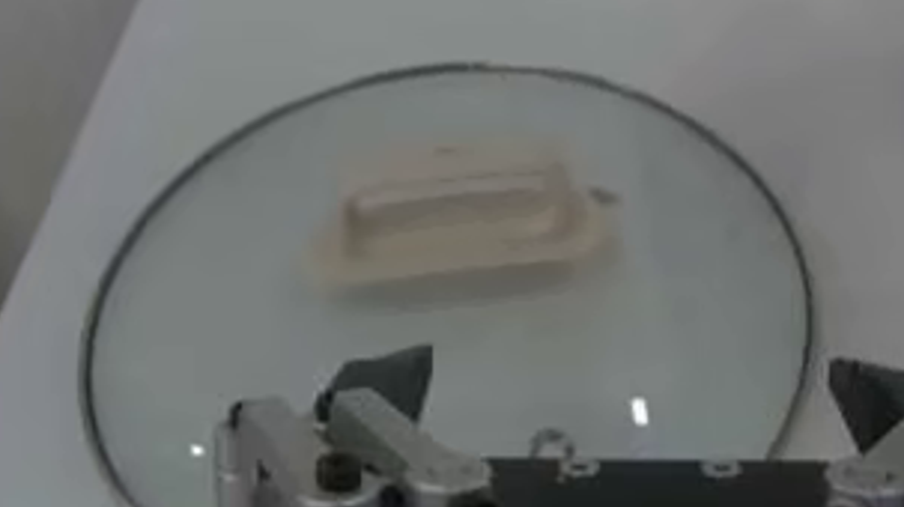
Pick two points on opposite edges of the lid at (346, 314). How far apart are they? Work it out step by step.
Real size: about 27.9 cm
Opposite edges: (80, 373), (785, 218)
Apparent size = sqrt((785 - 80)^2 + (373 - 218)^2) = 722 px
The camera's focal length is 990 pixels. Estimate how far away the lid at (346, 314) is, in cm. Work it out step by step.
Distance = focal length * real size / apparent size = 990 * 27.9 / 722 = 38.3 cm
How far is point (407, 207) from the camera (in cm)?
35.4
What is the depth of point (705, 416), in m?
0.339
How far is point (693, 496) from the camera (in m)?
0.156
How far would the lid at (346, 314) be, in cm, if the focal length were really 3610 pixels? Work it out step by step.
Distance = focal length * real size / apparent size = 3610 * 27.9 / 722 = 139.5 cm
